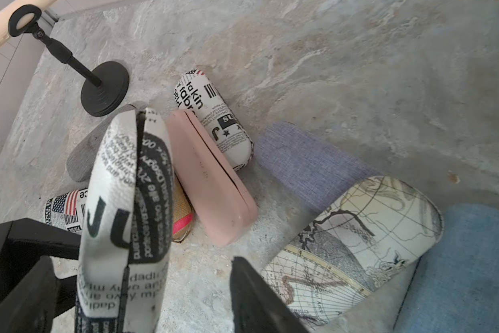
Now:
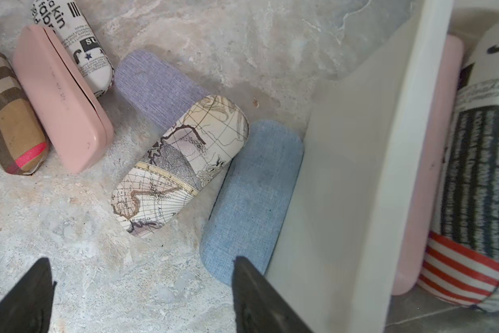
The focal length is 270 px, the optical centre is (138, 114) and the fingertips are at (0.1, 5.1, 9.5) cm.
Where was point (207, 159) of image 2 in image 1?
[379, 254]
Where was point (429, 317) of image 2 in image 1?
out of view
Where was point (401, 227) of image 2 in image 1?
out of view
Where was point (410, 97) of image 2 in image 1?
out of view
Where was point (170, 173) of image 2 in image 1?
[330, 263]
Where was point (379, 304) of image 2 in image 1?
out of view
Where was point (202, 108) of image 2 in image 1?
[364, 192]
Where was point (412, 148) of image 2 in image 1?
out of view
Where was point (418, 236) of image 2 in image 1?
out of view
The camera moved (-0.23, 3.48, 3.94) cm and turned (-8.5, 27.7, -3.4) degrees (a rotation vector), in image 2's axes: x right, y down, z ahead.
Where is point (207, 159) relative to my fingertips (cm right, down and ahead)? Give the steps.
Match in image 1: (379, 254)
Lens distortion: small, but non-square pixels can throw off triangulation
Depth ≈ 25.6 cm
Right of the camera ≈ 6.5 cm
Down from the camera ≈ 4.0 cm
Offset = (right, down, depth) - fingertips = (6.5, 4.0, 25.6) - (0.1, 5.1, 9.5) = (6.4, -1.1, 16.1) cm
Between the fingers? no
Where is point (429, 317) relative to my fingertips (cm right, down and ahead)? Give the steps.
Match in image 1: out of view, so can't triangulate
Depth ≈ 16.0 cm
Right of the camera ≈ 17.3 cm
Down from the camera ≈ 11.1 cm
Offset = (right, down, depth) - fingertips = (17.3, 11.1, 16.0) - (0.1, 5.1, 9.5) = (17.2, 6.0, 6.5) cm
Between the fingers? no
